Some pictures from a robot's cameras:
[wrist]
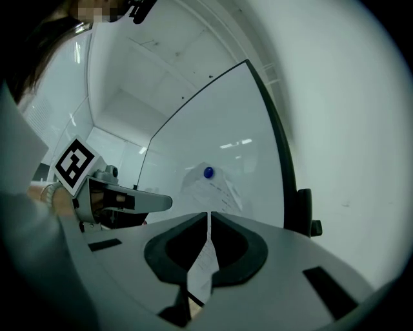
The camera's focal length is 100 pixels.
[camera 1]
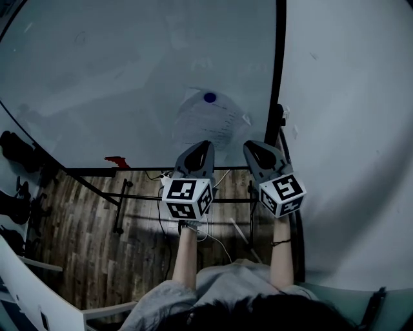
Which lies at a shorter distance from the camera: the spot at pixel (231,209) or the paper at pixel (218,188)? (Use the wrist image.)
the spot at pixel (231,209)

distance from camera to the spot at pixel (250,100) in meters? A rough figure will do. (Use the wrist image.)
0.22 m

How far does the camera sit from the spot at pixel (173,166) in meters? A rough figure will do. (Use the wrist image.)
0.39 m

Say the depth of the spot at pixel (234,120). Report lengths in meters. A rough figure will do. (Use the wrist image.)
0.24 m

